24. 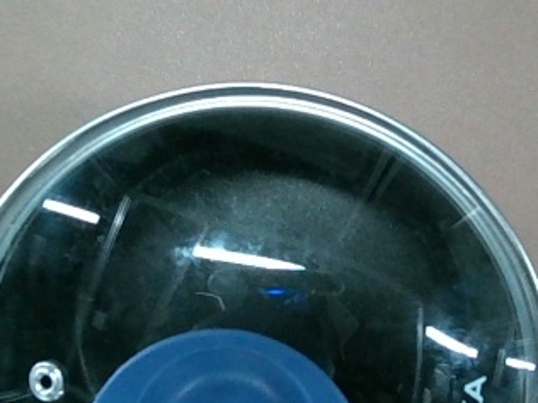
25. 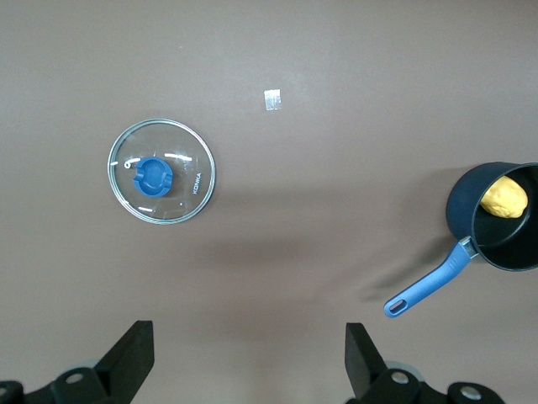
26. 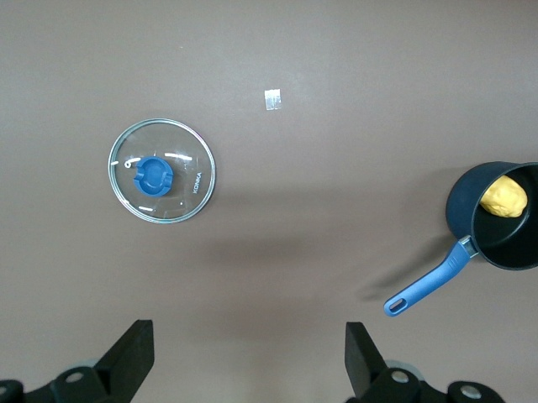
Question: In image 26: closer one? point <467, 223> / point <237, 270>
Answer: Point <467, 223> is closest.

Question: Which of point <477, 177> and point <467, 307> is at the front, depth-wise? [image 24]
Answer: It looks like point <467, 307> is nearer.

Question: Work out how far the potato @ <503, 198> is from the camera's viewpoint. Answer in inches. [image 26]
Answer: Its depth is about 20.4 inches.

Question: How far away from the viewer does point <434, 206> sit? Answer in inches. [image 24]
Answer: Close to 7.0 inches.

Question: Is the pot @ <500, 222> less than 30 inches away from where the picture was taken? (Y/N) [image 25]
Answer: Y

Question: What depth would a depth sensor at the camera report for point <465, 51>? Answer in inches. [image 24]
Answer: I'd estimate 10.0 inches.

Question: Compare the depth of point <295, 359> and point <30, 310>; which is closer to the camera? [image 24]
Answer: Going with point <295, 359>.

